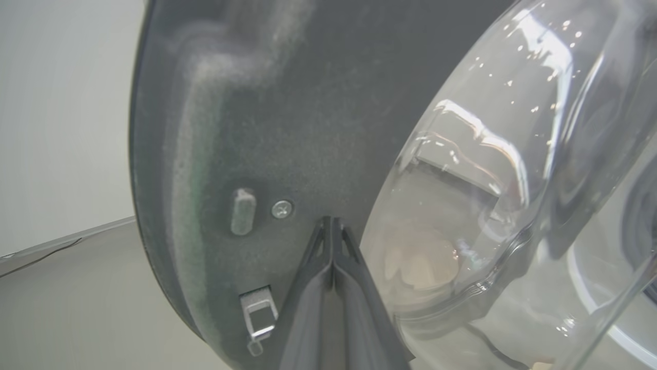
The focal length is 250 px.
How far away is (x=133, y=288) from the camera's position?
19.97 inches

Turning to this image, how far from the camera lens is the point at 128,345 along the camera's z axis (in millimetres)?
425

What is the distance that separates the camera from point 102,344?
419 mm

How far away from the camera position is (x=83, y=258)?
546 mm

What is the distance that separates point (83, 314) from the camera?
0.453 m

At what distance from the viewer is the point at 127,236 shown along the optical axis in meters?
0.611

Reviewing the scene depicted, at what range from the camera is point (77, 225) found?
21.34 inches

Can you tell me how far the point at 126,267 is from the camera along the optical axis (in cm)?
54.1

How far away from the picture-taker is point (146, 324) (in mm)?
458
